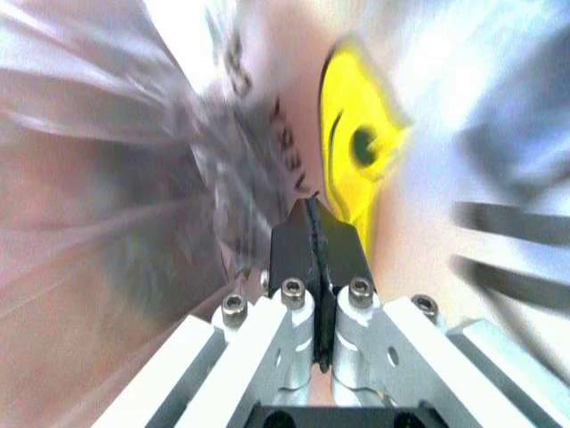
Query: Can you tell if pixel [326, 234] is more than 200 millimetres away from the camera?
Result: No.
